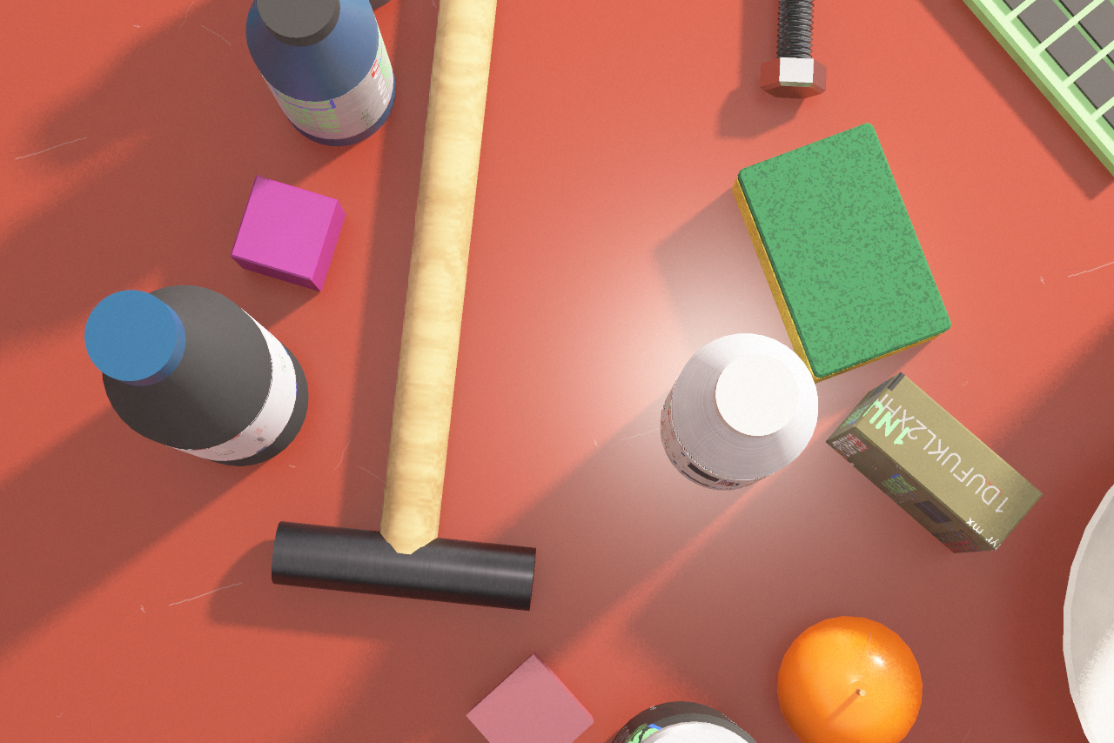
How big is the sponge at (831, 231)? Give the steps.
Physical size ≈ 9.6 cm
Endpoints: (799, 148), (881, 358)
Size in pixels = sqrt((881 - 799)^2 + (358 - 148)^2) = 225 px
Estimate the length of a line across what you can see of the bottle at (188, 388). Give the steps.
Physical size ≈ 5.8 cm
Endpoints: (169, 445), (222, 295)
Size in pixels = sqrt((222 - 169)^2 + (445 - 295)^2) = 159 px
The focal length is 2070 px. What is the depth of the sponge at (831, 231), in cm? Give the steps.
Distance = focal length * physical size / size in pixels = 2070 * 9.6 / 225 = 88.3 cm
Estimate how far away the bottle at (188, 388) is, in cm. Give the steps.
Distance = focal length * physical size / size in pixels = 2070 * 5.8 / 159 = 75.5 cm
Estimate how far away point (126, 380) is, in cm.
67.3
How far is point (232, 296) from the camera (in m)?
0.909
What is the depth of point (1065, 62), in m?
0.902
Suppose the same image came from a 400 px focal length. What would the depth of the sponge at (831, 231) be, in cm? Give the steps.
Distance = focal length * physical size / size in pixels = 400 * 9.6 / 225 = 17.1 cm
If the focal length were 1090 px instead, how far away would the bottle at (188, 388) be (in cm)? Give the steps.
Distance = focal length * physical size / size in pixels = 1090 * 5.8 / 159 = 39.8 cm
